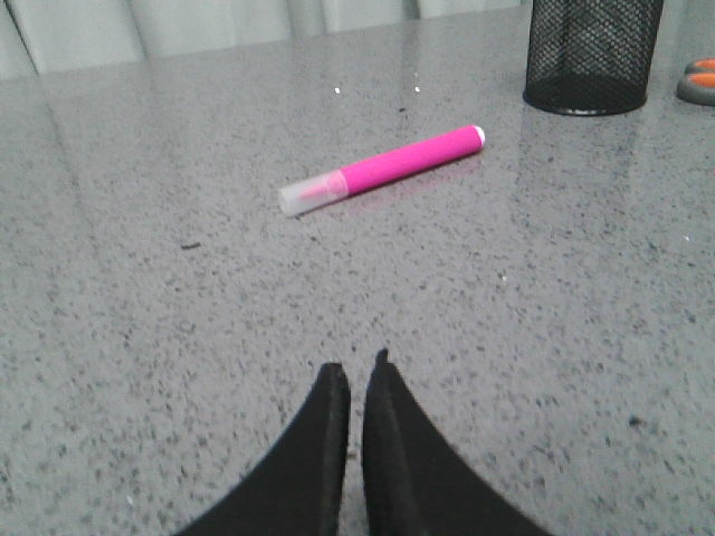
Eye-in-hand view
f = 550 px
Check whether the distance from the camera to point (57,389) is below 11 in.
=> Yes
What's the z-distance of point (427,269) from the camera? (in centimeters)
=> 23.2 cm
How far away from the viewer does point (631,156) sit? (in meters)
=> 0.304 m
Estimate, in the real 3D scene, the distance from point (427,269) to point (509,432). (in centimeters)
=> 8.5 cm
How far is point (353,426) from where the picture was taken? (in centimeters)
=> 16.9 cm
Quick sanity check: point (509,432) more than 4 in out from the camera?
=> Yes
